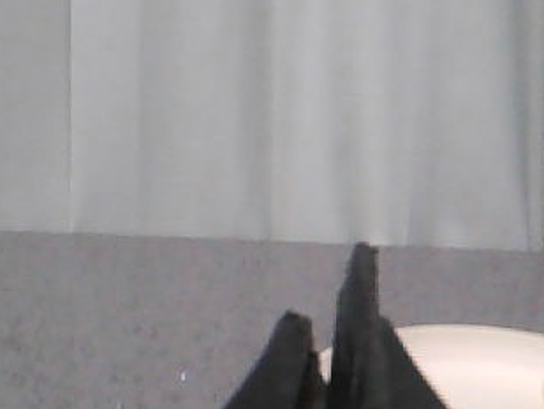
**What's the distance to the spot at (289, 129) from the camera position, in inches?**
I'd estimate 31.0 inches.

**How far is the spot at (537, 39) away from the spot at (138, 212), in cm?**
The distance is about 39.5 centimetres.

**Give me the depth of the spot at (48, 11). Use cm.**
Around 76.1 centimetres.

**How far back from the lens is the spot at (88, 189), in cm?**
80.2 centimetres or so.

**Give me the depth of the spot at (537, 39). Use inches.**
The spot at (537, 39) sits about 29.7 inches away.

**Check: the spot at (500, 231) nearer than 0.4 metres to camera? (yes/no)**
No.

